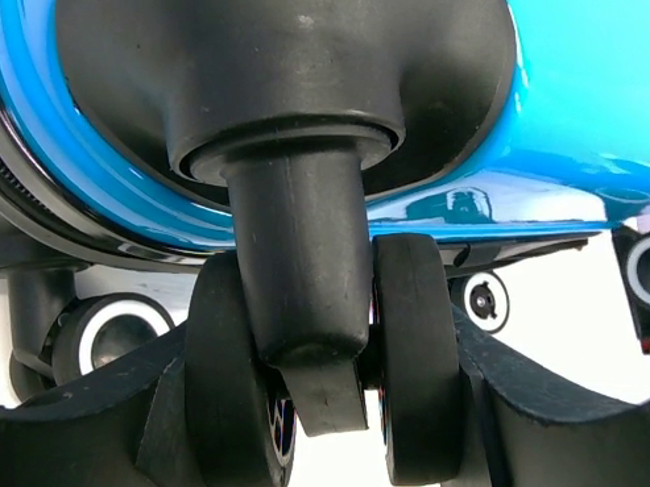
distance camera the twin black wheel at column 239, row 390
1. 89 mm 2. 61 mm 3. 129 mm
1.
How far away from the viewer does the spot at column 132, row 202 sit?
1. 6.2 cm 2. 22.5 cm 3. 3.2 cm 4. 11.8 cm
4.
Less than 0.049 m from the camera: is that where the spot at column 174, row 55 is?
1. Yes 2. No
2.
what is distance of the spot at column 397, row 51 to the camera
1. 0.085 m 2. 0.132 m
1.
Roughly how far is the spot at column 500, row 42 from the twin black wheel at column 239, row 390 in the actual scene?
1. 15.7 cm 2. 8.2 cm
2.
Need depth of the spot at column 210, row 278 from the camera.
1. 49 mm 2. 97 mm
2.
